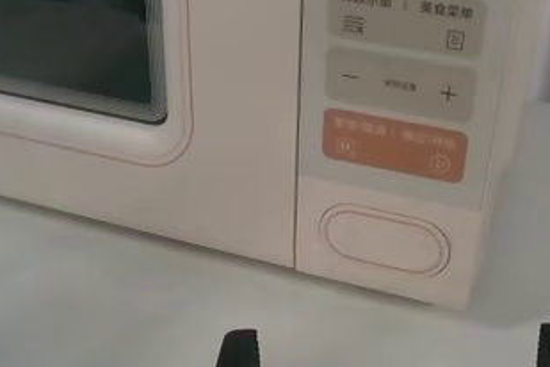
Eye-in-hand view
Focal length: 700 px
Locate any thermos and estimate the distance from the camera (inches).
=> I don't see any thermos in this image.
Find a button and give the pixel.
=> (383, 241)
